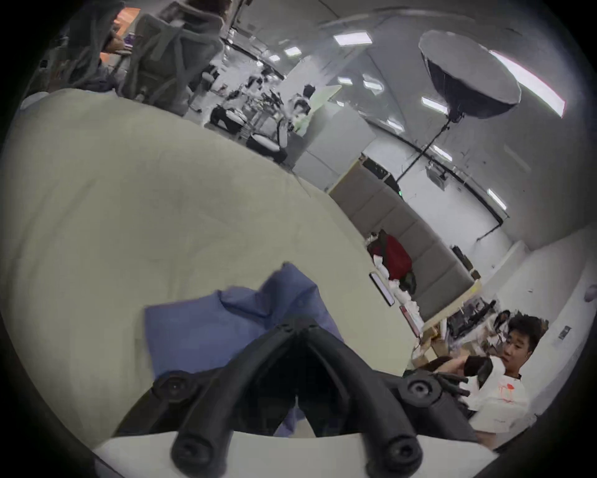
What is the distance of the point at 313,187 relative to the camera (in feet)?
3.919

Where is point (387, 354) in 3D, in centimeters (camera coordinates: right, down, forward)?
(22.4, 29.3, 35.3)

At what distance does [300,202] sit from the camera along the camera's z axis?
2.421 feet

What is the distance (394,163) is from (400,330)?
751.1 centimetres

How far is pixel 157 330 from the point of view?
12.2 cm

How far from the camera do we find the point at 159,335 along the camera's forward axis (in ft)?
0.393

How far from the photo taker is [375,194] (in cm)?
104.9

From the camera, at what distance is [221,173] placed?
45.7 centimetres

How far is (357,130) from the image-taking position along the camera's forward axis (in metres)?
2.795

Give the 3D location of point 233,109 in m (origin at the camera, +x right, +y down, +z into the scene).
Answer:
(-1.316, -2.606, 2.758)

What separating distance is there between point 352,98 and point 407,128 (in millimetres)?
2778

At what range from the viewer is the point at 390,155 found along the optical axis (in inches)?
248.51

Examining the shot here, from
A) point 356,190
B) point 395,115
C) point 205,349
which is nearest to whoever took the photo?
point 205,349

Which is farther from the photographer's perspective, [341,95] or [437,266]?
[341,95]

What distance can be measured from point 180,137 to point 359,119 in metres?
3.243

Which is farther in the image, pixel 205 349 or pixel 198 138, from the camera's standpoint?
pixel 198 138

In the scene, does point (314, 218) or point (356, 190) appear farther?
point (356, 190)

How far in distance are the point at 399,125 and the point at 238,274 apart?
365.46 inches

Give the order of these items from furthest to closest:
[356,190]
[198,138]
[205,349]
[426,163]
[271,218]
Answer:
[426,163]
[356,190]
[198,138]
[271,218]
[205,349]

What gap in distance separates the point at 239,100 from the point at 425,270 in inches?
147.83

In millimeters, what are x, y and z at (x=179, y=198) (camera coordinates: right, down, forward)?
(-226, -78, 281)

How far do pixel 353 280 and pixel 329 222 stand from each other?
1.162 ft

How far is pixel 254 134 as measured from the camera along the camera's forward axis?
8.296 feet
